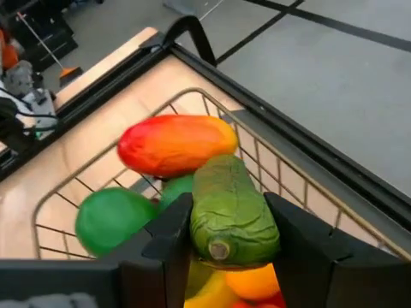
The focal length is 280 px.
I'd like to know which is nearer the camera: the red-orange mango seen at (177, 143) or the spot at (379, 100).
The red-orange mango seen at (177, 143)
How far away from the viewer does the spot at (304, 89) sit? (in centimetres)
155.4 cm
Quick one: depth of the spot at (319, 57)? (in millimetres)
1660 mm
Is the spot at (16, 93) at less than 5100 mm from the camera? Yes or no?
Yes
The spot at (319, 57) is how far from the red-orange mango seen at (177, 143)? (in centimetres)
168.2 cm
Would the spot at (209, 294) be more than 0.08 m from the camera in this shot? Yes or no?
Yes
